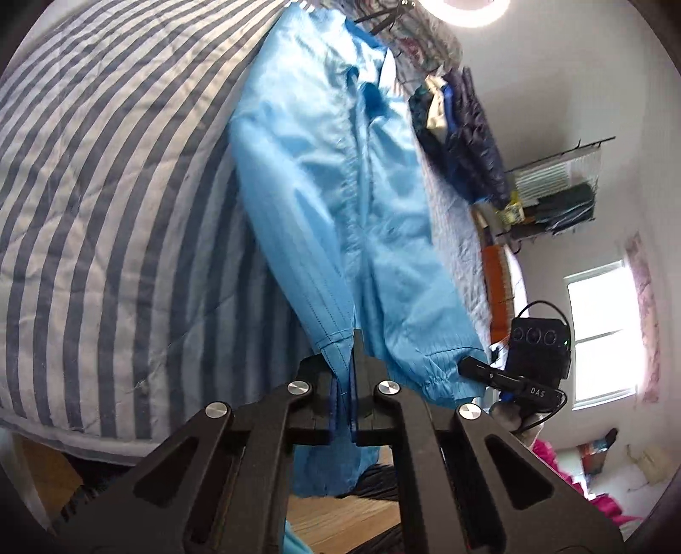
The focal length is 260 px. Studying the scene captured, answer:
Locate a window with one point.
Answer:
(604,331)

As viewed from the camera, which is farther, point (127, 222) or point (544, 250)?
point (544, 250)

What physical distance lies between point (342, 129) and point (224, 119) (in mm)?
154

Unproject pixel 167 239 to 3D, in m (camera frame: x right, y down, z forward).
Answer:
(-0.106, -0.019, 0.132)

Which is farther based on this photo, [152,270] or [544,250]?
[544,250]

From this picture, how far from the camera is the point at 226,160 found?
0.173m

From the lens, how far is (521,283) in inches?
80.79

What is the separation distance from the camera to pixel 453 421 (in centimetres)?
6.4

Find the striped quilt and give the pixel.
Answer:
(106,192)

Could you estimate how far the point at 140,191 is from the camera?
12.1 centimetres

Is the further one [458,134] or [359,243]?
[458,134]

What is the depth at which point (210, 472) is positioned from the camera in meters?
0.041

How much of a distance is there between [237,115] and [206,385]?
7.20 inches

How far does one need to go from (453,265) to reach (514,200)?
2.231m

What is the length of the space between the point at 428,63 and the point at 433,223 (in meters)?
1.130

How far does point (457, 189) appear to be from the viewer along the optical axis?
1.904ft

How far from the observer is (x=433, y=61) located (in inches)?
37.11

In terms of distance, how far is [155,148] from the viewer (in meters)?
0.129

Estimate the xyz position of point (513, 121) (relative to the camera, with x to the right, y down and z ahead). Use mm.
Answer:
(1449, -1257, 1579)

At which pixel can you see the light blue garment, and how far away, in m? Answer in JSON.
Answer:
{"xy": [340, 179], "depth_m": 0.262}
